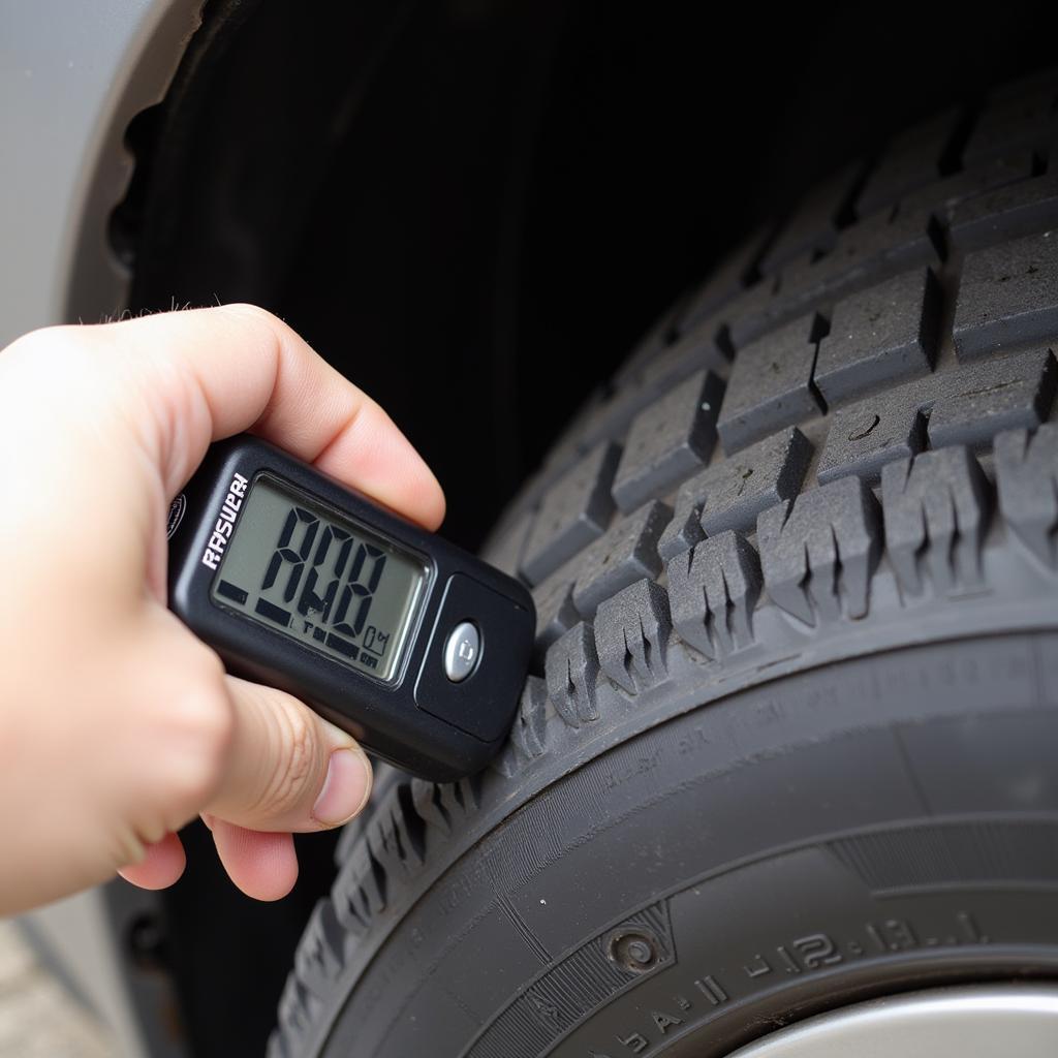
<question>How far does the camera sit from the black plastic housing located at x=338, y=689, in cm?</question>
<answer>Its depth is about 33.9 cm.</answer>
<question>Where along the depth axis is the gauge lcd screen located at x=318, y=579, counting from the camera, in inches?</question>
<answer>It's 13.5 in away.</answer>
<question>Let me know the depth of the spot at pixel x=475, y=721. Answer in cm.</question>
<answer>35.0 cm from the camera.</answer>
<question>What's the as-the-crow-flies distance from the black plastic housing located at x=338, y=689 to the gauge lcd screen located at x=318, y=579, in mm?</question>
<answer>It's about 20 mm.</answer>
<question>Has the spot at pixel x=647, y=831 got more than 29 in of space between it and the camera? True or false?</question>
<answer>False</answer>
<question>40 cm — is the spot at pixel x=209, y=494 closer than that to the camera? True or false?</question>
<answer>True</answer>
